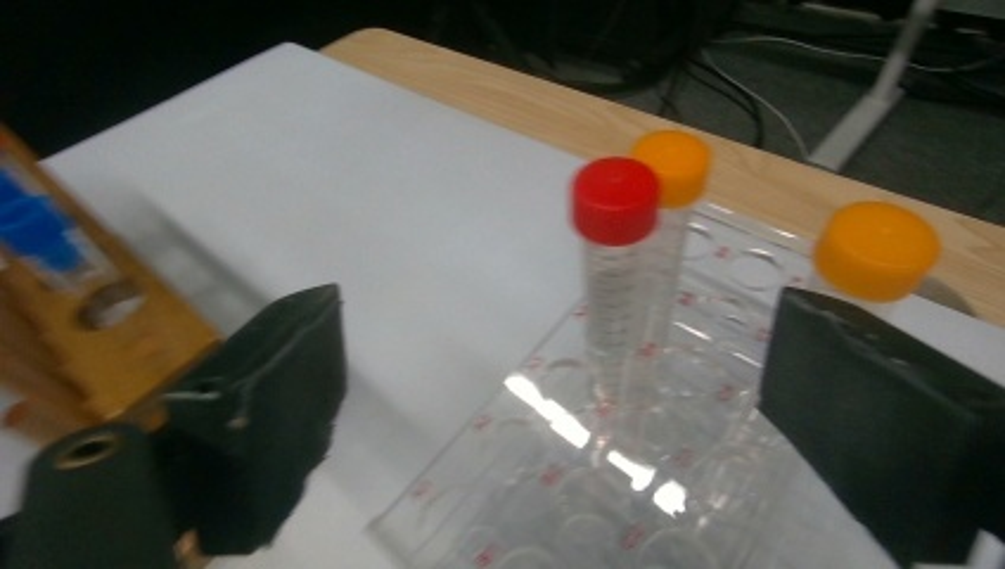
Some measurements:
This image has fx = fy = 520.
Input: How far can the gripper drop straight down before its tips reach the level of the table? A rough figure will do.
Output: 115 millimetres
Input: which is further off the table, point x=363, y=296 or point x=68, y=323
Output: Point x=68, y=323
